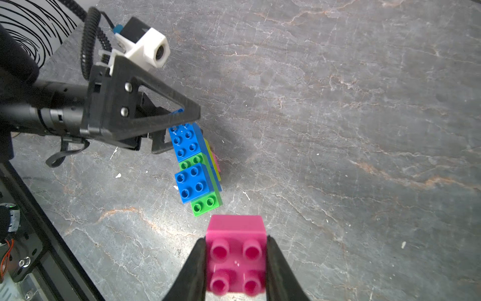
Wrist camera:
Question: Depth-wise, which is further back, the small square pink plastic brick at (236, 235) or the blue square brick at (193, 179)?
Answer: the blue square brick

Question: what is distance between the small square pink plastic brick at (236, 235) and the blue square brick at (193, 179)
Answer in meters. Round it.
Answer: 0.11 m

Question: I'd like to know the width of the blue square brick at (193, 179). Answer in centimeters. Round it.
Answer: 4 cm

